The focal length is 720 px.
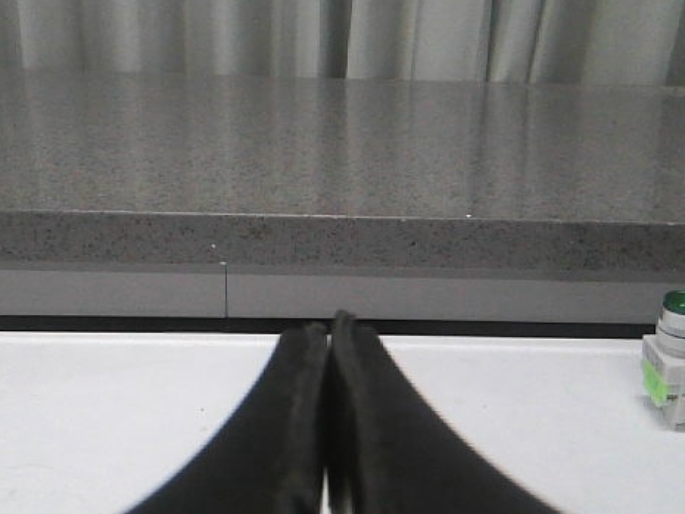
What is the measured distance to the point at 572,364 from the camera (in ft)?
1.728

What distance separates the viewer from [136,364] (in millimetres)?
506

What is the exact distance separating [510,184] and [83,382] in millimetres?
359

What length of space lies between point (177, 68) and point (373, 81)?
0.311 meters

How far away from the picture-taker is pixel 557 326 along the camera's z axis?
22.31 inches

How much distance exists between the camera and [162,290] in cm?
54.0

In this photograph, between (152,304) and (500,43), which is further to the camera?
(500,43)

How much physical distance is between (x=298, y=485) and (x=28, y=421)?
417 millimetres

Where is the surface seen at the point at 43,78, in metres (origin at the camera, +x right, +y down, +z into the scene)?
(-0.428, -0.255, 1.015)

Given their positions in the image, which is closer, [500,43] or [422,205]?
[422,205]

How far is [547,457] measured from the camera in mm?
431

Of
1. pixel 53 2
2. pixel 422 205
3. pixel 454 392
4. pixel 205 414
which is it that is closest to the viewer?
pixel 205 414

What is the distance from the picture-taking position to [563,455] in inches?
17.05

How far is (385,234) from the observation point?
51.8cm

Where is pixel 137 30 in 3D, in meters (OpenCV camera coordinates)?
(-0.308, -0.341, 1.063)

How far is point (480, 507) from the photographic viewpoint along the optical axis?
7.0cm

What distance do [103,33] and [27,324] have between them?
0.676 meters

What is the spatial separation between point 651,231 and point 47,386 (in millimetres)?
427

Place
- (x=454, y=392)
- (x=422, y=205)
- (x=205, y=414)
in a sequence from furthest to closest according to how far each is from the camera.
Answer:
1. (x=422, y=205)
2. (x=454, y=392)
3. (x=205, y=414)

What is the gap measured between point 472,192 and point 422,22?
587mm

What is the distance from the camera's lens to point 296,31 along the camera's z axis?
1.083 meters

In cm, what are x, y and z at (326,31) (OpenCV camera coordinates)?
(-2.4, -34.0, 107.0)

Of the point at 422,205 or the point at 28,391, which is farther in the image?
the point at 422,205
